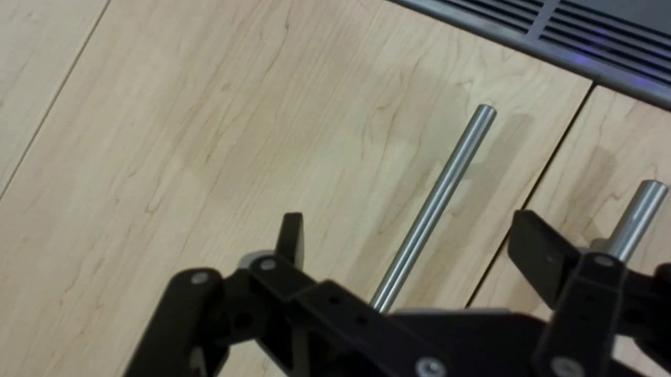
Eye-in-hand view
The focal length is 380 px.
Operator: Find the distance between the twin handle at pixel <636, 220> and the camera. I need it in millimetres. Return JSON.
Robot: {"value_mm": 192}
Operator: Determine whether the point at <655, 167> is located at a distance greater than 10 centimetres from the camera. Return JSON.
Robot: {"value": true}
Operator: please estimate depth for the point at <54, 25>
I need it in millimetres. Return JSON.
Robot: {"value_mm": 358}
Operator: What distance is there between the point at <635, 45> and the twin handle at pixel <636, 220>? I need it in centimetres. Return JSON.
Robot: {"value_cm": 12.3}
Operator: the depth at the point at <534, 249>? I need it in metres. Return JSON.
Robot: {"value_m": 0.142}
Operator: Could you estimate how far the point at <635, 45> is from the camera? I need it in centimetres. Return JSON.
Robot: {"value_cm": 24.1}
